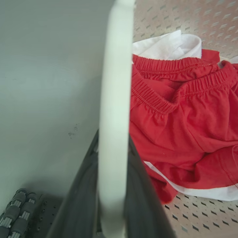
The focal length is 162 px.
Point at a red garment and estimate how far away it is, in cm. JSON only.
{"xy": [196, 125], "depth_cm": 18.6}
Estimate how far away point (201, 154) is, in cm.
21.3
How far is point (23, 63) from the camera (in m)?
0.194
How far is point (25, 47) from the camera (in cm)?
19.3
